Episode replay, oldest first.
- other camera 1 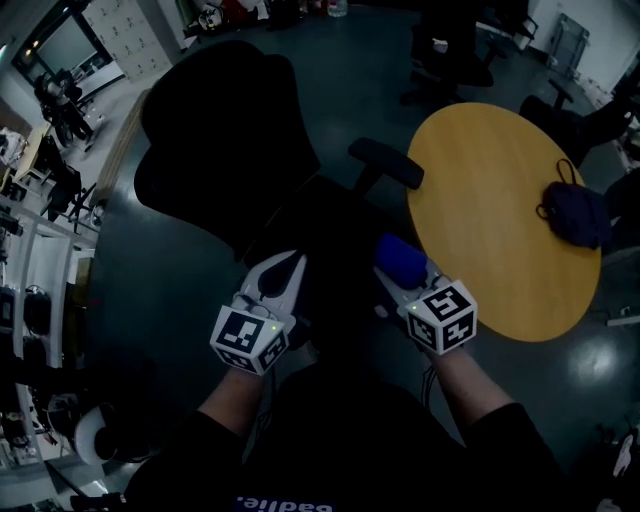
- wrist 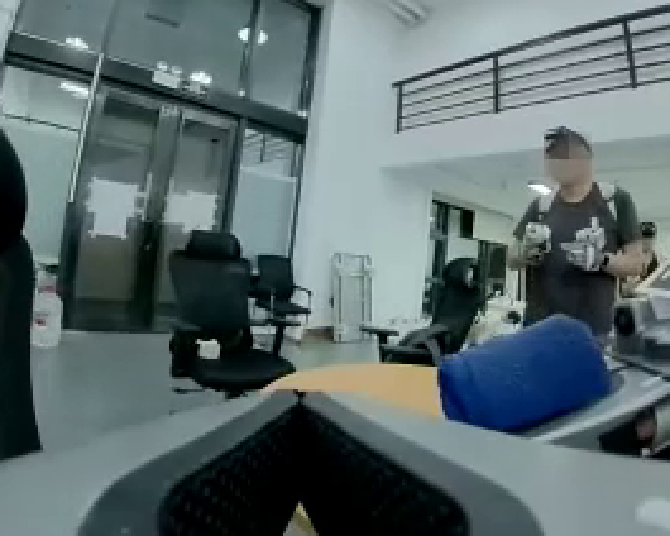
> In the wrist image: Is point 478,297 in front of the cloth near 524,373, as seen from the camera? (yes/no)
No
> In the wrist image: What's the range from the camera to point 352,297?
4.99 metres
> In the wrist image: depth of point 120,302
3.40 metres
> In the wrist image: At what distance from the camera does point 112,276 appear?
3.33 metres
